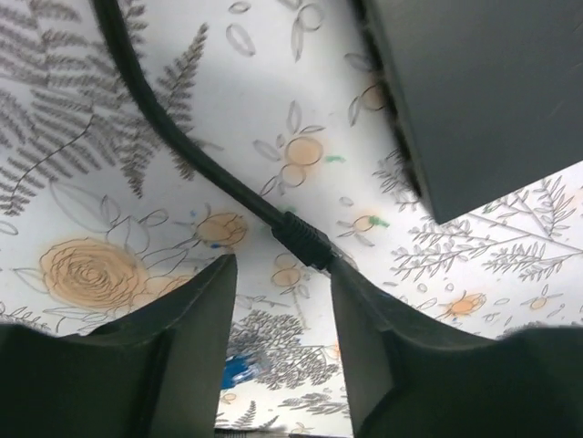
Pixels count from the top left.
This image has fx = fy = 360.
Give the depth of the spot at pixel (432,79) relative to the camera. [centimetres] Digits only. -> 9
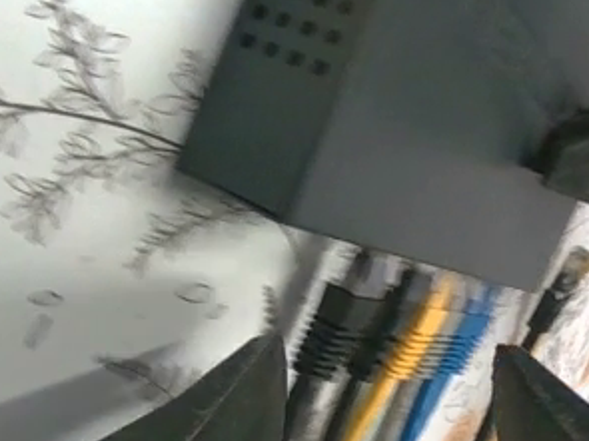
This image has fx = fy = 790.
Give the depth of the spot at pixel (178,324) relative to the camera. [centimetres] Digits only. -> 15
